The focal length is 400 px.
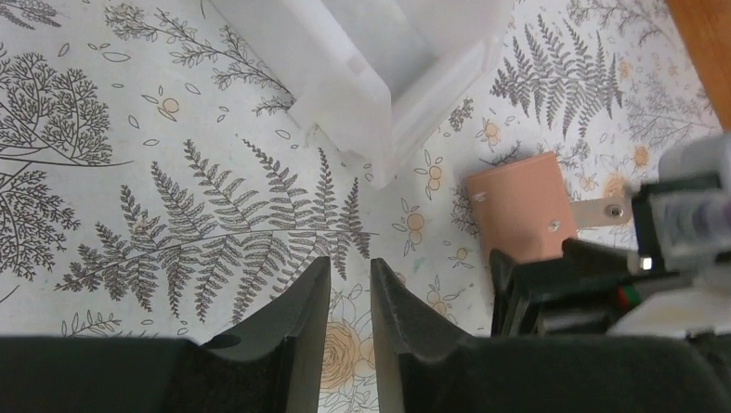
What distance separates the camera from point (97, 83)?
0.186 metres

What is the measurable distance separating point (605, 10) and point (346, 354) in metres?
0.370

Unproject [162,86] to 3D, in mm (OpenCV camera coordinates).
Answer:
(-102, -60, 198)

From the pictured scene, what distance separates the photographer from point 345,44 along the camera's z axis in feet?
0.515

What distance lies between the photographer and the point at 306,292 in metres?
0.105

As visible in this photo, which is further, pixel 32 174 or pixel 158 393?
pixel 32 174

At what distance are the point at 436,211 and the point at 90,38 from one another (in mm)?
211

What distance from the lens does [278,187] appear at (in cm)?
22.1

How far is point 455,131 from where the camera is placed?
0.915ft

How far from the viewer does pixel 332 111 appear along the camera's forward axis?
0.643 ft

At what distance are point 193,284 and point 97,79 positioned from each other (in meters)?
0.108

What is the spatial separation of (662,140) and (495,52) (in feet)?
0.847

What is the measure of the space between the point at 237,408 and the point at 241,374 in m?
0.011

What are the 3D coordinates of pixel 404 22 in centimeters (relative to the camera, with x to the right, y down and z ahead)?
(2.6, -12.1, 26.6)

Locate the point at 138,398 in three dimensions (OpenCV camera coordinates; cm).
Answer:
(-1.7, 1.5, 3.0)

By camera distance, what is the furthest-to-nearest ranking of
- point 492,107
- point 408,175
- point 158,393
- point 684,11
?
point 684,11, point 492,107, point 408,175, point 158,393

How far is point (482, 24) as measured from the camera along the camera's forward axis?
0.232 meters

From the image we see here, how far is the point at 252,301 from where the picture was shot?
0.211m

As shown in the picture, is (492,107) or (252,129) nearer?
(252,129)

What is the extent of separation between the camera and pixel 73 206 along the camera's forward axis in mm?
178

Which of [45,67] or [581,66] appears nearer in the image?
[45,67]

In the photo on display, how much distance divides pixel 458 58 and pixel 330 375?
196 mm

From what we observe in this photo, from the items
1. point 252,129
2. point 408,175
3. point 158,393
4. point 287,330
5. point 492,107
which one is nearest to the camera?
point 158,393
